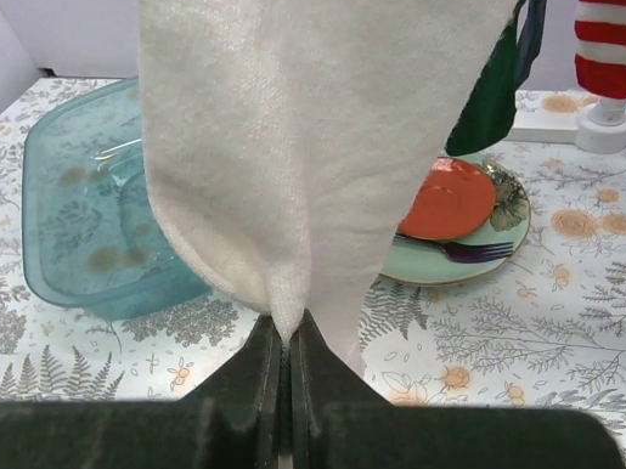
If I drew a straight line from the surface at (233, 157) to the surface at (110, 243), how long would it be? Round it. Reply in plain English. About 49 cm.
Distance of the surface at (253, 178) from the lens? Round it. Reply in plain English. Looks like 11 cm.
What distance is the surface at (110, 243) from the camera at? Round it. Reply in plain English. Somewhere near 54 cm.
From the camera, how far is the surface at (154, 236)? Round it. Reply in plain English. 54 cm, roughly.
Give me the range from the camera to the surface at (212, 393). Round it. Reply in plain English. Around 8 cm.
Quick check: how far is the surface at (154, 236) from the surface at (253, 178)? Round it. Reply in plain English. Around 47 cm.
